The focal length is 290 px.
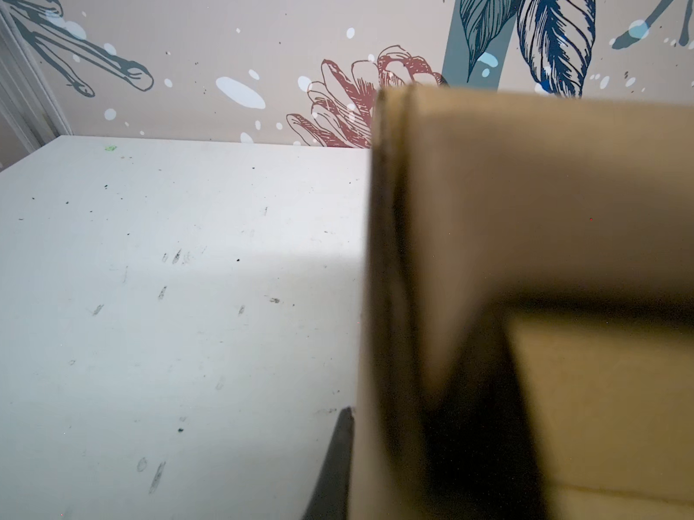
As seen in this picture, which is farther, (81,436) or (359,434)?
(81,436)

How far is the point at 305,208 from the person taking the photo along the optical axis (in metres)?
0.31

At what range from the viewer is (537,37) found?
0.37 meters

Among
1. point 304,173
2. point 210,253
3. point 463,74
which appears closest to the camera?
point 210,253

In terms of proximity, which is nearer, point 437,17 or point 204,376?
point 204,376

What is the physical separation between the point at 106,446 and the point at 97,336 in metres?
0.07

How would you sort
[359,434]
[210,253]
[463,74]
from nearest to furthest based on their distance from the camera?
[359,434], [210,253], [463,74]

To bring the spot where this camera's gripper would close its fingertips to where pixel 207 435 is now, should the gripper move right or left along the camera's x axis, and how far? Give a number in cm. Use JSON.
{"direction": "left", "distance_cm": 8.0}

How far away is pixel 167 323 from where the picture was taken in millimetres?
210

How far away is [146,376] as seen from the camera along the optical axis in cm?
18.5

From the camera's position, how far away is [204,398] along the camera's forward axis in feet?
0.58

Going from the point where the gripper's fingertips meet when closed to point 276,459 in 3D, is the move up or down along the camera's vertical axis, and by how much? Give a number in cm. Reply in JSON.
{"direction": "down", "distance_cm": 4.8}

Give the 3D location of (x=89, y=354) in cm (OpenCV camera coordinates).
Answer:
(-16.2, 5.6, 19.4)

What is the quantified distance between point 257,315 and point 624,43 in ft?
1.84

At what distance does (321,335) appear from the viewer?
0.675 ft

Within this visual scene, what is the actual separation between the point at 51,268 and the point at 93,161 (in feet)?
0.58

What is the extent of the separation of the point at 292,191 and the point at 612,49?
18.47 inches

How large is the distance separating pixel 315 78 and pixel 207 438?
1.323 feet

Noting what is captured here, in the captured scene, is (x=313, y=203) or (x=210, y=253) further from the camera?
(x=313, y=203)

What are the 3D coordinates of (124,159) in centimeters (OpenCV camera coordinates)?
(-26.9, -11.5, 36.6)

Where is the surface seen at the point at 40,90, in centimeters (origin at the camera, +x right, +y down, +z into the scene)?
(-40.2, -20.9, 40.2)

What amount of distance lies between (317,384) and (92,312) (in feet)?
0.55

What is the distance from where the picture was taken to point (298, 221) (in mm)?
294

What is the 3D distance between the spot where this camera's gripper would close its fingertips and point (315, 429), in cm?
8.2

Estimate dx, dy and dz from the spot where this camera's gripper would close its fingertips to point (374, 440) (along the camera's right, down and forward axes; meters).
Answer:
(0.003, 0.002, -0.008)

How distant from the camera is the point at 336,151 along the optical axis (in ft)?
1.32

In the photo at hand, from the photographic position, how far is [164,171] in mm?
349
